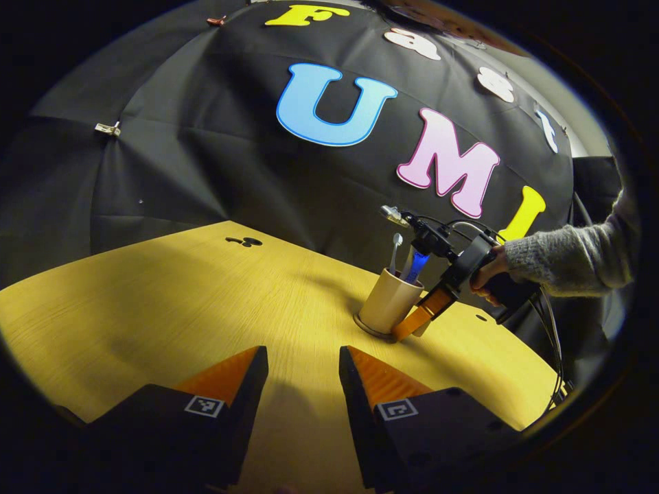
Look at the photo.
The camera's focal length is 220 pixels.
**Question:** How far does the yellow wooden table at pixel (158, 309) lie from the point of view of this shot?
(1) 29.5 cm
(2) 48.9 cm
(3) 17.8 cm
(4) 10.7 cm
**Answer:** (3) 17.8 cm

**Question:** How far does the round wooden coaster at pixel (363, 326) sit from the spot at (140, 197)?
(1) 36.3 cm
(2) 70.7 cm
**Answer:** (2) 70.7 cm

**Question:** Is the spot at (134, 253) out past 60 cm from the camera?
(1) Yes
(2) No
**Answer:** (2) No

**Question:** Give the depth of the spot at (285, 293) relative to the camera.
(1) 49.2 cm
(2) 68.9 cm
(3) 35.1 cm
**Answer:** (3) 35.1 cm

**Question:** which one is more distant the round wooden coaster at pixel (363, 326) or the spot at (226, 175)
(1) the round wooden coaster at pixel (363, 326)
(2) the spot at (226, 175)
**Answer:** (2) the spot at (226, 175)

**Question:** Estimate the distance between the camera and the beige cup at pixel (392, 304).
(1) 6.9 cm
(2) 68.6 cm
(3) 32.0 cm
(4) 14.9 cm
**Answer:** (3) 32.0 cm

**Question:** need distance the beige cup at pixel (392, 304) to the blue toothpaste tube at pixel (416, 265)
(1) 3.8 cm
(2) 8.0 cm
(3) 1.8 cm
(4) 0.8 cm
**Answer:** (2) 8.0 cm

